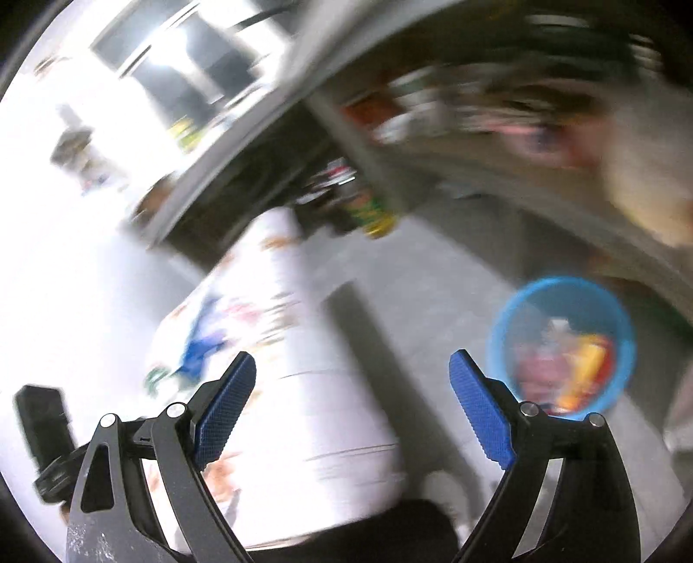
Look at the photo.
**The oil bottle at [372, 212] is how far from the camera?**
105.5 centimetres

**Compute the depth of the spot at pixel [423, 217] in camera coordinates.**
103.4 centimetres

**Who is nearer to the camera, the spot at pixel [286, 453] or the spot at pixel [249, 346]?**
The spot at pixel [286, 453]

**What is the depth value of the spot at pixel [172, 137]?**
119.4 centimetres

